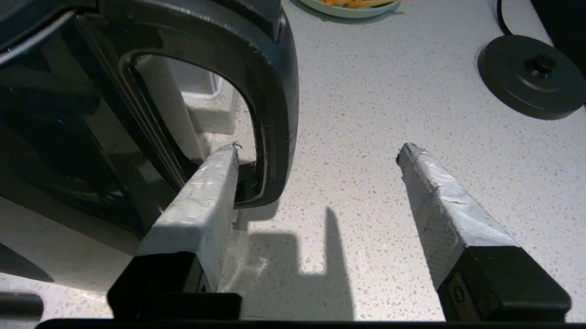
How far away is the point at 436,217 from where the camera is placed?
91 millimetres

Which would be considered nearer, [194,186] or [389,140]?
[194,186]

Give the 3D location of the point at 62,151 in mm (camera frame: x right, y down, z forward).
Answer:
(-79, -6, 101)

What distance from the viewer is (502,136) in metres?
0.36

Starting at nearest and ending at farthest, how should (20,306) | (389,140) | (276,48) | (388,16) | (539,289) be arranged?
(539,289) < (276,48) < (20,306) < (389,140) < (388,16)

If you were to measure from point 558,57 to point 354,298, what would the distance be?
0.44 m

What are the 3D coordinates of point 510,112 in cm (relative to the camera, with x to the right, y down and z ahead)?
(27.9, -7.3, 37.8)

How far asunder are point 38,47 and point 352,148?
28.4 centimetres

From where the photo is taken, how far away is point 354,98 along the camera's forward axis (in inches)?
14.15

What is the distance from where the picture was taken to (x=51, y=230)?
0.13 metres

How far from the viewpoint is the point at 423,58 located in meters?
0.41

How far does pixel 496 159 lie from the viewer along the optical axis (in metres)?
0.34

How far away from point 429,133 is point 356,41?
0.536 ft

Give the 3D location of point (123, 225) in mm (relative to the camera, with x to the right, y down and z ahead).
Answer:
(-87, 29, 153)

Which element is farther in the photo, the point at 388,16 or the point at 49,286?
the point at 388,16

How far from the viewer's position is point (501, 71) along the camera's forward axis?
0.39 meters

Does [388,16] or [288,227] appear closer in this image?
[288,227]

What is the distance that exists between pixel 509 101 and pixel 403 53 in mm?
148

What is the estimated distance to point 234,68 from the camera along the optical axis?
0.280 ft

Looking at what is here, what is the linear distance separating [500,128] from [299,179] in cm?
26.3

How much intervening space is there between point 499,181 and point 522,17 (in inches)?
12.60

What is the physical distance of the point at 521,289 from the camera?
0.211 ft

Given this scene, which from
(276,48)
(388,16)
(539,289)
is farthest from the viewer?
(388,16)
